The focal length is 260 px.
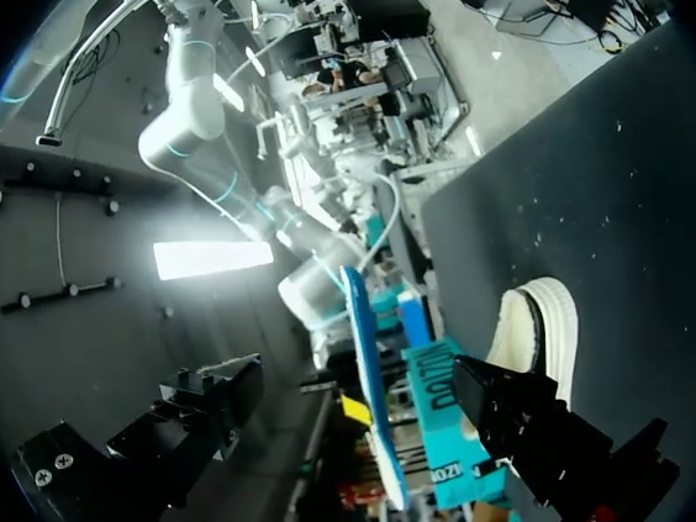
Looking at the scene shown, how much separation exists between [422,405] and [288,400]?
4.603 meters

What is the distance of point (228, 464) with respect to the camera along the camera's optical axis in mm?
2254

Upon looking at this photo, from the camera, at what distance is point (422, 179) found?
134.1 centimetres

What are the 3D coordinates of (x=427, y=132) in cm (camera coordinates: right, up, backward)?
(75.4, 124.4, -221.9)

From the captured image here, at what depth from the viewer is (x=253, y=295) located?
4.231 m

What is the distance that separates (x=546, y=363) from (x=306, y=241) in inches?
19.31

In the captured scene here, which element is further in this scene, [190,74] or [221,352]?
[221,352]

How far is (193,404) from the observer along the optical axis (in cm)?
6.3

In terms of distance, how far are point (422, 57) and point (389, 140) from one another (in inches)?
67.60

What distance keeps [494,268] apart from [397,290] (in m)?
1.815

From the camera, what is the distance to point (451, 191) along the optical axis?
0.436m

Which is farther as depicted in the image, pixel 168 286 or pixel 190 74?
pixel 168 286

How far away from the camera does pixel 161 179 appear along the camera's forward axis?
2432 mm

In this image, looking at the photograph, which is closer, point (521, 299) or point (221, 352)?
point (521, 299)

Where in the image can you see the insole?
(368, 375)

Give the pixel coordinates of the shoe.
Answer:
(534, 330)

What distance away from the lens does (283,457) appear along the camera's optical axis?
9.591ft

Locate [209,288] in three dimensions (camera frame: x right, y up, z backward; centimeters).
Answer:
(-188.2, -35.2, -317.0)

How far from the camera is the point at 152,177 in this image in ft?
7.513
